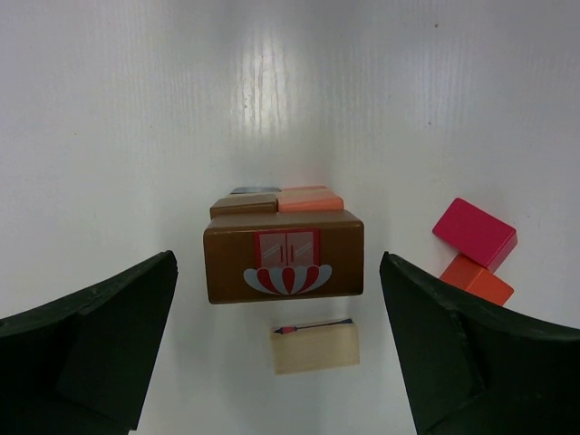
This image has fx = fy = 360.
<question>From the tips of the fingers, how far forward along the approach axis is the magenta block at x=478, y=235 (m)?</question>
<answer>around 0.054 m</answer>
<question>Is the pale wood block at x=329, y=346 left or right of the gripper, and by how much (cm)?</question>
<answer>right: 3.1 cm</answer>
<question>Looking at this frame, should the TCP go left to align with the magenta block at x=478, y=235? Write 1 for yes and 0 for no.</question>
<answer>0</answer>
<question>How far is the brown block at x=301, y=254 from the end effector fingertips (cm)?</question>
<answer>around 2.0 cm</answer>
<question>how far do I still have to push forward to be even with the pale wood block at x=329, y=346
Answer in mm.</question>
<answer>around 6 mm</answer>
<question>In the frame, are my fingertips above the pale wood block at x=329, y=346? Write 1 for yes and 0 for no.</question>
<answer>1</answer>
